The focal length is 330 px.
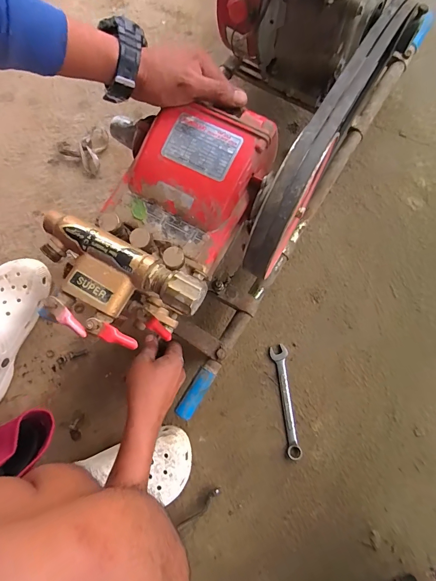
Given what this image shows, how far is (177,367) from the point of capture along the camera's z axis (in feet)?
1.495

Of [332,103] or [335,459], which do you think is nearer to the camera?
[332,103]

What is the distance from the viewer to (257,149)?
0.360 metres

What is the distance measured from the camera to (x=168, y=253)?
0.342 m

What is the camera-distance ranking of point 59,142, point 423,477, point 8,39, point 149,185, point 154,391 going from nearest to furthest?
point 8,39, point 149,185, point 154,391, point 423,477, point 59,142

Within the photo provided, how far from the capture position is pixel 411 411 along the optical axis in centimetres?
53.5

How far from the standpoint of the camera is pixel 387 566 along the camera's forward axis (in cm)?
49.2

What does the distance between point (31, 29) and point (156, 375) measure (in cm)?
38.2

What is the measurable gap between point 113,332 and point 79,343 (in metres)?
0.349

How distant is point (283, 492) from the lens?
0.524 metres

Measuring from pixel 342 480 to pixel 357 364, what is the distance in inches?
7.30

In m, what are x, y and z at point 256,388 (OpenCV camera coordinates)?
(0.065, 0.167, 0.554)

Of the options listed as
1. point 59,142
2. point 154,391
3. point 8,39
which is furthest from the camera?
point 59,142

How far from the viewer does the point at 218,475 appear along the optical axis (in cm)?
53.2

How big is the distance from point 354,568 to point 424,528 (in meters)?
0.123

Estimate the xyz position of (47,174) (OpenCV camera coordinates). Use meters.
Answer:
(-0.342, -0.233, 0.653)

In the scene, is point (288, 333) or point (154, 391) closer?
point (154, 391)

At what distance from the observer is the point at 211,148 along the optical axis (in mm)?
362

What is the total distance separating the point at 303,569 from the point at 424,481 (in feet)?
0.763

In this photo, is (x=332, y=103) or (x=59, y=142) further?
(x=59, y=142)

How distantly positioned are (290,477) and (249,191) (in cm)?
45.2

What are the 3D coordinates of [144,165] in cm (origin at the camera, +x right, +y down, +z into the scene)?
(-8.6, -14.5, 37.8)

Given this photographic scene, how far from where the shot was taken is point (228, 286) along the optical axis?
0.504 m
